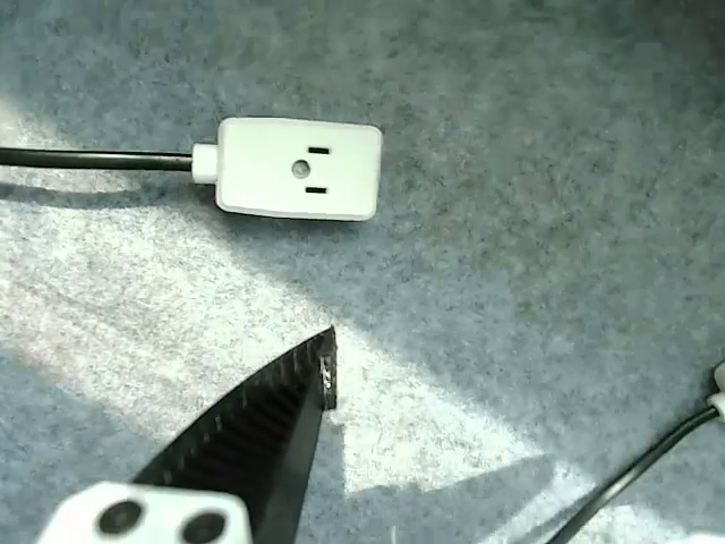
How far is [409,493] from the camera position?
0.667ft

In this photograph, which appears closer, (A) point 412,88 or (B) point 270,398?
(B) point 270,398

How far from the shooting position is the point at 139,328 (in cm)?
18.1

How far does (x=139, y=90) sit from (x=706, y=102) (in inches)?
7.79

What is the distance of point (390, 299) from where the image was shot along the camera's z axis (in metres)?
0.188

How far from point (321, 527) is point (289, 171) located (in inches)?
5.48

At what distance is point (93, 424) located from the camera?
0.186m

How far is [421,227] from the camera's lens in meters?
0.184

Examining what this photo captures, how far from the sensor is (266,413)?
0.335 feet

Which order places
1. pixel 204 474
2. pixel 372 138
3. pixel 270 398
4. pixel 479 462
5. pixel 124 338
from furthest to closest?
1. pixel 479 462
2. pixel 124 338
3. pixel 372 138
4. pixel 270 398
5. pixel 204 474

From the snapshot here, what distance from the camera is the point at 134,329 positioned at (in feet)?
0.594

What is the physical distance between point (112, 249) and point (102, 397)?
5.4cm

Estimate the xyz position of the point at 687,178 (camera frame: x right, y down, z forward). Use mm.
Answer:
(120, -35, 191)

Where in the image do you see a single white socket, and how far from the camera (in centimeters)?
(299, 169), 15.6 centimeters

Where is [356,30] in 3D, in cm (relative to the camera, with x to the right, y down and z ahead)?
(-0.2, -8.0, 16.9)

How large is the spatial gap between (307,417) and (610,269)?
140 mm

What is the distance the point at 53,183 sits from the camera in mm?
169

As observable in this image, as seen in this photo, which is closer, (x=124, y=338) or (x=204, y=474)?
(x=204, y=474)
